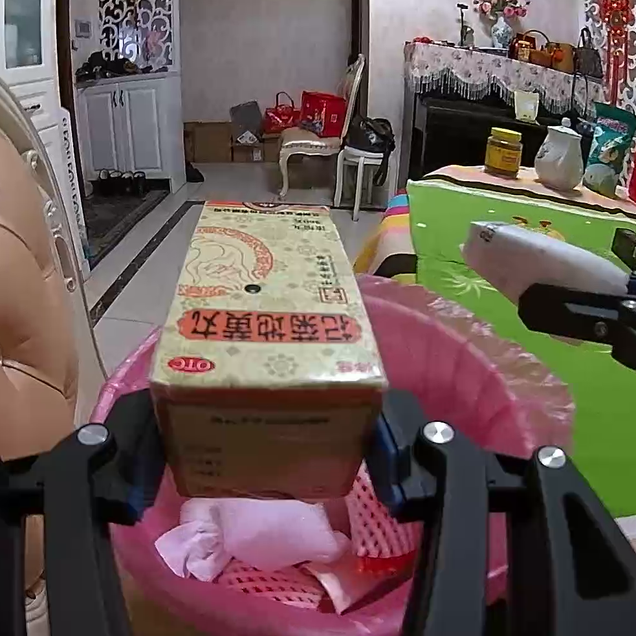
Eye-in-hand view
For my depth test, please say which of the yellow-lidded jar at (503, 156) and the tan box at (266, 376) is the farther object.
The yellow-lidded jar.
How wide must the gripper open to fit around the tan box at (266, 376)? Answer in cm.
Approx. 4.9 centimetres.
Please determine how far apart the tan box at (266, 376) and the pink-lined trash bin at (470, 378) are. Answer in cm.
Approx. 20.3 centimetres.
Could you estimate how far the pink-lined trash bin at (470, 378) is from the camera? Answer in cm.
Approx. 22.4 centimetres.
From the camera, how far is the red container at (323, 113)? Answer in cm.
Approx. 271.2 centimetres.
